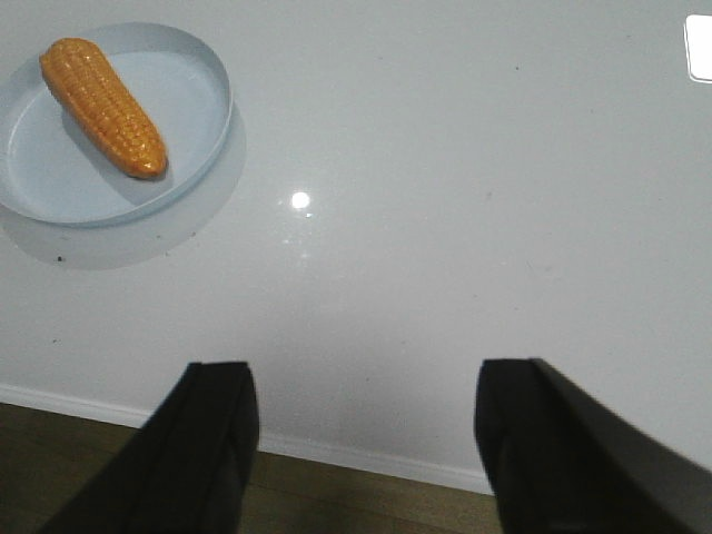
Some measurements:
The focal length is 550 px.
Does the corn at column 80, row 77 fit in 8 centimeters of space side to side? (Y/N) Y.
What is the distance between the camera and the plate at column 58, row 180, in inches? 15.5 inches.
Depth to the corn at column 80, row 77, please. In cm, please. 38.4 centimeters.
